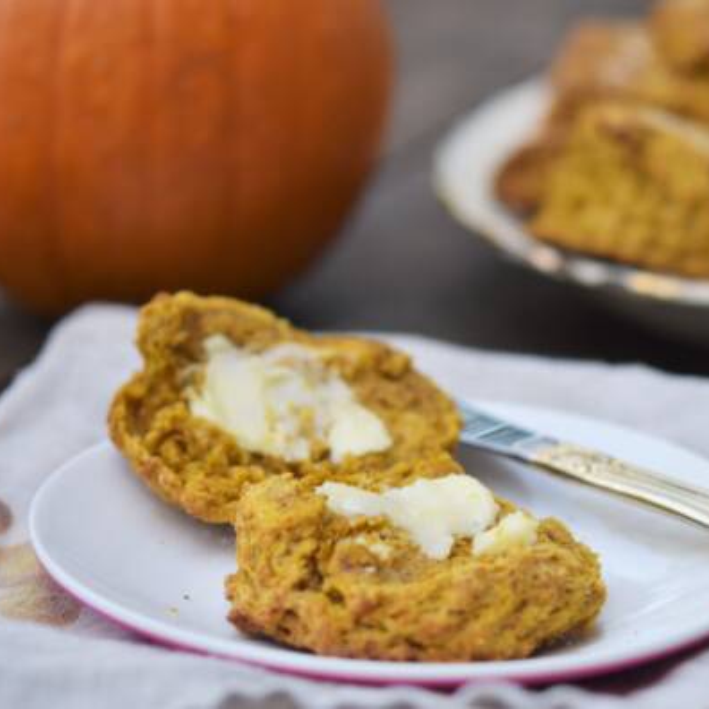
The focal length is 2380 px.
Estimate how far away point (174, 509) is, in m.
0.560
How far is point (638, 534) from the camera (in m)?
0.558
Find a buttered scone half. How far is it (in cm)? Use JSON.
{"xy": [405, 572], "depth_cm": 50.0}
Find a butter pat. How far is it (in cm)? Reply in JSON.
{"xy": [435, 512], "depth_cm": 51.6}
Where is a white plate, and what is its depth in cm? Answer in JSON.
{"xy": [196, 559], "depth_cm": 54.1}
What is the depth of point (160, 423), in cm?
56.5
